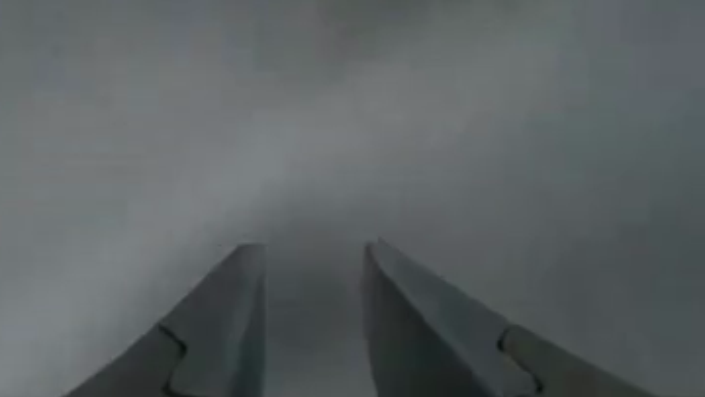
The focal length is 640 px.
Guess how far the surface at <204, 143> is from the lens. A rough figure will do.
0.26 m.
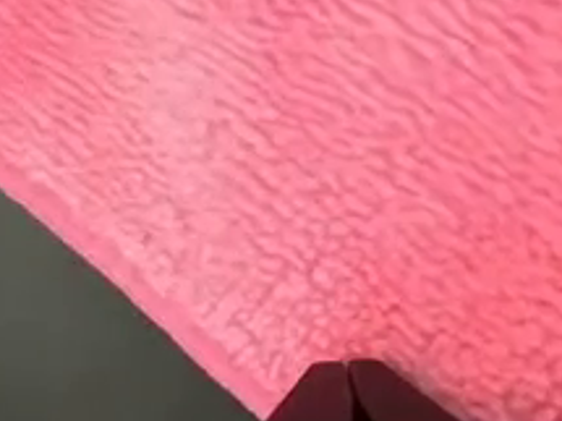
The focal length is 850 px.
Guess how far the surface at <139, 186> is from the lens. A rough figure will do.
0.13 m.
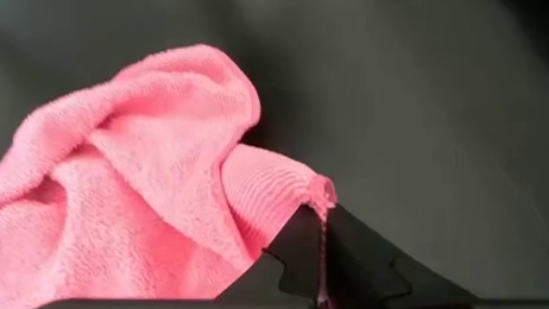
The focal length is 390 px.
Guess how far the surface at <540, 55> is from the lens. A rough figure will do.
0.23 m.
